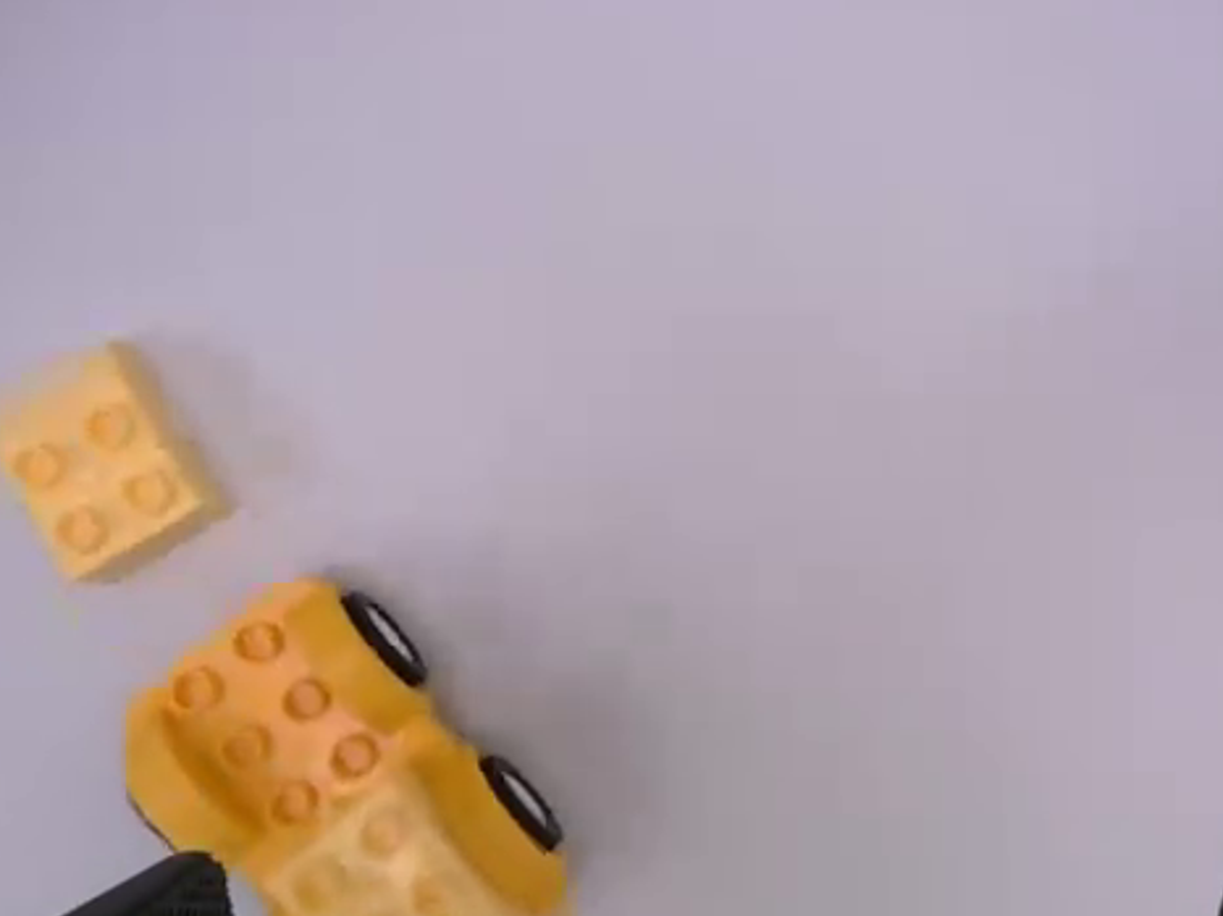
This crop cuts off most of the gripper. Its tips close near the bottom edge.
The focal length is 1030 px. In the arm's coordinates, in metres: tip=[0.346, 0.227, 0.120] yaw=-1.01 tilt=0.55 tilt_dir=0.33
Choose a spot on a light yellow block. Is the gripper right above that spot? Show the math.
Light yellow block: at (111, 481)
Going straight down, the gripper lands at: (635, 727)
Gap right in the image ~ -0.112 m
Gap up in the image ~ 0.055 m
Image right, in the arm's axes = (cos(yaw), sin(yaw)) = (cos(-1.01), sin(-1.01)) = (0.532, -0.847)
Image up, in the arm's axes = (-sin(yaw), cos(yaw)) = (0.847, 0.532)
Move = gap right * image right + gap up * image up = -0.112 * (0.532, -0.847) + 0.055 * (0.847, 0.532) = (-0.013, 0.124) m
New position = tip + move = (0.346, 0.227) + (-0.013, 0.124) = (0.333, 0.351) m
Distance to move = sqrt((-0.013)**2 + 0.124**2) = 0.125 m
Lined up (within 0.02 m)? 0.125 >= 0.02, so no
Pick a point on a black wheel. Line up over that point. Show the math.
Black wheel: at (389, 644)
Going straight down, the gripper lands at: (635, 727)
Gap right in the image ~ -0.054 m
Gap up in the image ~ 0.021 m
Image right, in the arm's axes = (cos(yaw), sin(yaw)) = (cos(-1.01), sin(-1.01)) = (0.532, -0.847)
Image up, in the arm's axes = (-sin(yaw), cos(yaw)) = (0.847, 0.532)
Move = gap right * image right + gap up * image up = -0.054 * (0.532, -0.847) + 0.021 * (0.847, 0.532) = (-0.011, 0.057) m
New position = tip + move = (0.346, 0.227) + (-0.011, 0.057) = (0.335, 0.284) m
Distance to move = sqrt((-0.011)**2 + 0.057**2) = 0.058 m
Lined up already (within 0.02 m)? 0.058 >= 0.02, so no
